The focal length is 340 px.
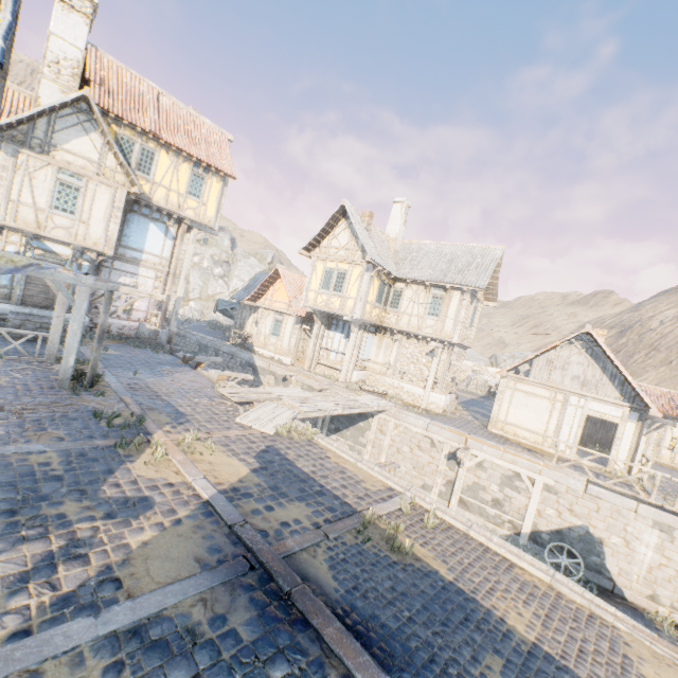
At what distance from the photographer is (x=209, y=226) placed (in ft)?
61.6

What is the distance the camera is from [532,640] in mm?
4488

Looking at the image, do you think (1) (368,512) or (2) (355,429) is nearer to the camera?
(1) (368,512)

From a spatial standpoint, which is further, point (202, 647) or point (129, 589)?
point (129, 589)

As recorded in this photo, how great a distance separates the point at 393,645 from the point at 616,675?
2.96 m

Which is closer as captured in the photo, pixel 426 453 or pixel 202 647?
pixel 202 647

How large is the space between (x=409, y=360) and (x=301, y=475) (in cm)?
1393

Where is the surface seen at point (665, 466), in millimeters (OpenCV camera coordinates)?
(19085, 7455, 19797)

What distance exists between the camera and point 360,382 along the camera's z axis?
20969 mm

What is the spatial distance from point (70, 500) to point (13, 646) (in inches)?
88.7

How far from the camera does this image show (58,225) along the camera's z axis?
46.2 feet

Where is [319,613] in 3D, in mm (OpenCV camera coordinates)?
(-230, 3225, 3977)

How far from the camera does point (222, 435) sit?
8.48m

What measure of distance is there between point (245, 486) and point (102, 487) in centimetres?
228

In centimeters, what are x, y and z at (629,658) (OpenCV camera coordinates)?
(394, 433, 460)

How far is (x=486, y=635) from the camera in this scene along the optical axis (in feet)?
14.4

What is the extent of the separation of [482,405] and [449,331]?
36.9ft

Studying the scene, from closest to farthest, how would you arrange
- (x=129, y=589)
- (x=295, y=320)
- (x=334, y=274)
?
(x=129, y=589)
(x=334, y=274)
(x=295, y=320)

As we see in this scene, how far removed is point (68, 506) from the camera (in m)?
4.77

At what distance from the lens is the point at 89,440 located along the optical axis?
6.70m

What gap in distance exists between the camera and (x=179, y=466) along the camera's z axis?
21.2 feet

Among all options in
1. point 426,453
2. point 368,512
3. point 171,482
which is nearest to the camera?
point 171,482

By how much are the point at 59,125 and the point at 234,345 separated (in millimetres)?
15241
